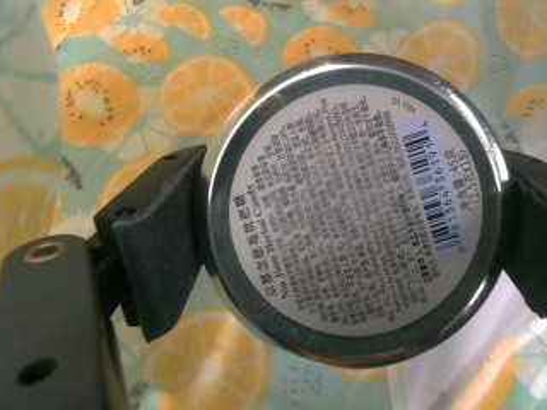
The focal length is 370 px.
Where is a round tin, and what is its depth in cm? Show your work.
Pixel: (354, 171)
Edge pixels: (337, 363), (365, 55)
Size in the image = √((365 − 337)² + (363 − 55)²) = 309 px
Physical size ≈ 6.4 cm
Depth = focal length × physical size ÷ size in the image = 370 × 6.4 ÷ 309 = 7.7 cm
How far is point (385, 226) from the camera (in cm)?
7.6
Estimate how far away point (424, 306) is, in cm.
7.9
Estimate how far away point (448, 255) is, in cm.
7.7
